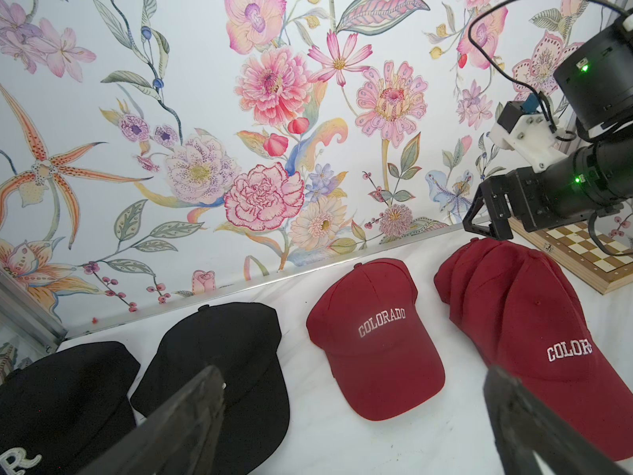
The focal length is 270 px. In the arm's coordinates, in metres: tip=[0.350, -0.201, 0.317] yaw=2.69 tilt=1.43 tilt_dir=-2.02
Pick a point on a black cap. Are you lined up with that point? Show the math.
Black cap: at (224, 361)
Spot straight below the gripper: below the picture
Offset right in the picture ≈ -0.182 m
Offset up in the picture ≈ 0.146 m
Picture right, in the arm's axes = (cos(yaw), sin(yaw)) = (cos(2.69), sin(2.69)) = (-0.900, 0.436)
Picture up, in the arm's axes = (-sin(yaw), cos(yaw)) = (-0.436, -0.900)
Move = offset right × picture right + offset up × picture up = -0.182 × (-0.900, 0.436) + 0.146 × (-0.436, -0.900) = (0.100, -0.211) m
Target = tip + move = (0.350, -0.201) + (0.100, -0.211) = (0.450, -0.412) m
Distance to move = √(0.100² + (-0.211)²) = 0.233 m
Lined up (within 0.02 m)? 0.233 ≥ 0.02, so no
